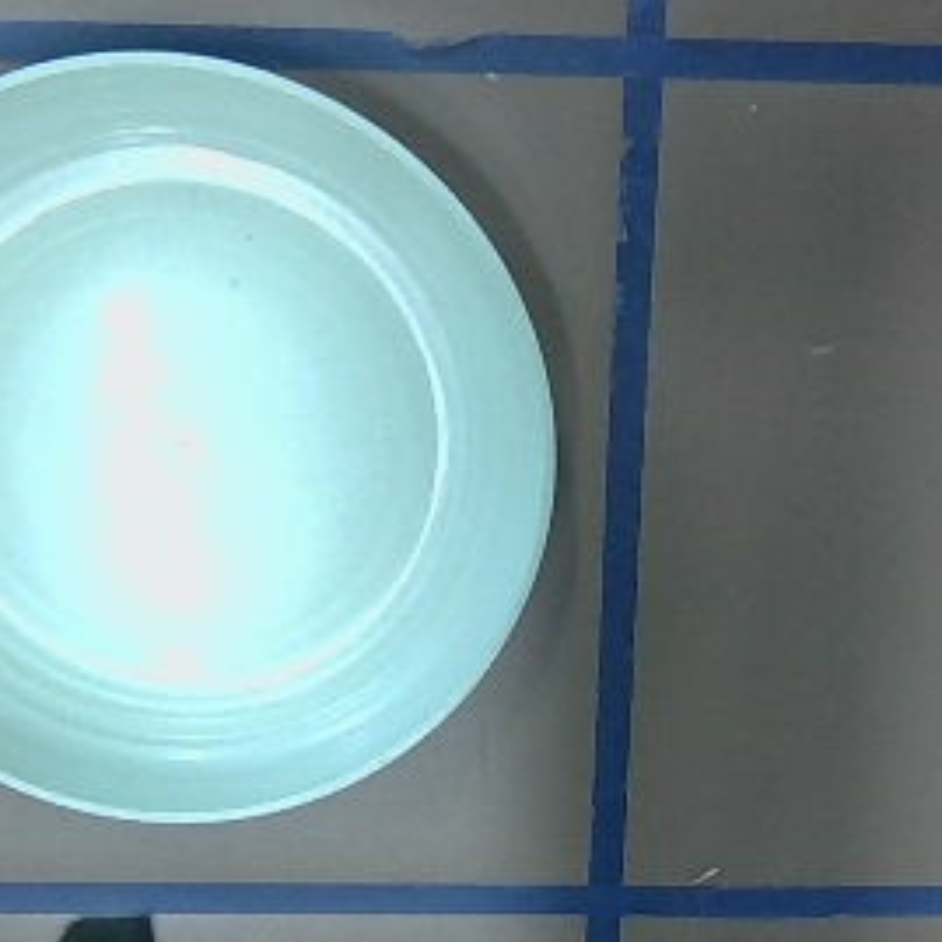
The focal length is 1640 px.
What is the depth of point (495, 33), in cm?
40.7
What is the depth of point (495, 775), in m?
0.465
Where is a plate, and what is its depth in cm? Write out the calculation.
Position in the image: (166, 446)
Edge pixels: (161, 54), (161, 821)
Apparent size = 821 - 54 = 767 px
True size ≈ 19.7 cm
Depth = focal length * true size / apparent size = 1640 * 19.7 / 767 = 42.1 cm
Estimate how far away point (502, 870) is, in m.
0.473
